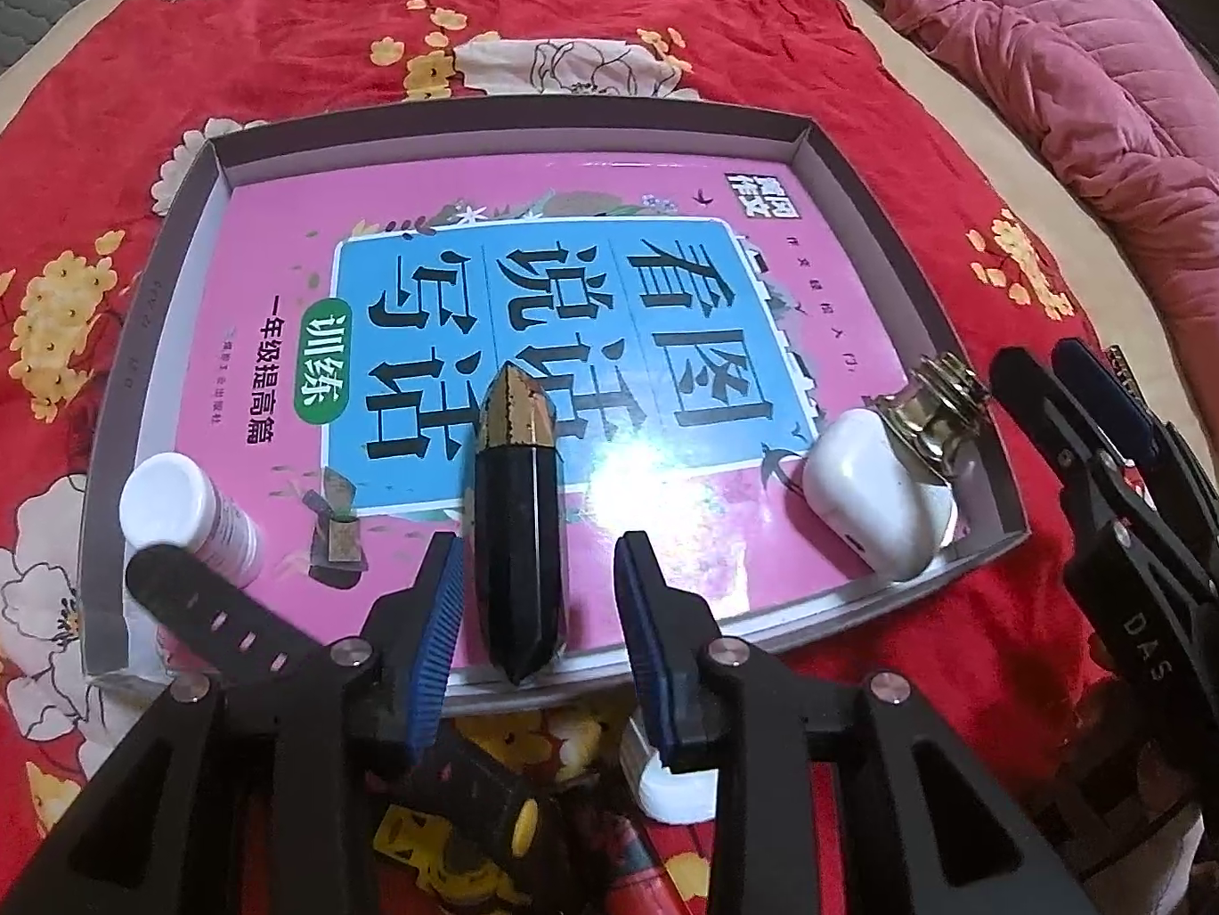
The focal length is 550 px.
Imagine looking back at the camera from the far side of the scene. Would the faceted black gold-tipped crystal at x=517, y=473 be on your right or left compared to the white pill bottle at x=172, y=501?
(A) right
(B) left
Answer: B
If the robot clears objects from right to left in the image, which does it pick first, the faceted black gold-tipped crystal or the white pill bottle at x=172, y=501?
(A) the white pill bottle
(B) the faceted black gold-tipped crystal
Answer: B
